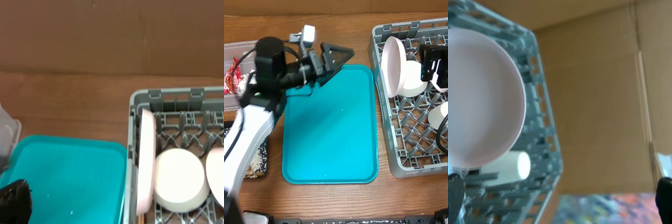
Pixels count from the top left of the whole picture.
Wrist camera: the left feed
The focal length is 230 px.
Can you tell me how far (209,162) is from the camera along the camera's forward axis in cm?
39.4

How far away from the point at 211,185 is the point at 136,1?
0.402 metres

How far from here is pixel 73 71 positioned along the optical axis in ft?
2.433

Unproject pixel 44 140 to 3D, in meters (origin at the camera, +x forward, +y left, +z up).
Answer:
(0.613, 0.174, -0.074)

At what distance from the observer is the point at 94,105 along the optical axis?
65.6 centimetres

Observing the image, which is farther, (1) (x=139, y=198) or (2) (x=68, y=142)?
(2) (x=68, y=142)

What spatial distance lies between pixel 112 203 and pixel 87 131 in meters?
0.199

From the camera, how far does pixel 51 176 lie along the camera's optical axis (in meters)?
0.559

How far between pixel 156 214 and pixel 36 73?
1.914 ft

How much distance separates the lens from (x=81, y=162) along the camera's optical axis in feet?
1.845

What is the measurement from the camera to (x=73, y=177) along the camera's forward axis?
546 millimetres

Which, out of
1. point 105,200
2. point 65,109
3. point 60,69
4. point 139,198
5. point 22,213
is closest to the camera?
point 22,213

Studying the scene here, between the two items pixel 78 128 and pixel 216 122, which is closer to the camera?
pixel 216 122

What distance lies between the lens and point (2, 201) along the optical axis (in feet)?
0.265

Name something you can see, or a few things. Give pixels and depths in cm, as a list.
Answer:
- plate (146,159): 32.5 cm
- brown cardboard wall (140,27): 54.1 cm

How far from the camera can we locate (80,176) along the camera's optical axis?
0.543 meters

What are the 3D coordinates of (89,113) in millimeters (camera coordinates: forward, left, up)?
(644, 60, -4)

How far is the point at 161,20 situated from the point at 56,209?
1.595 feet
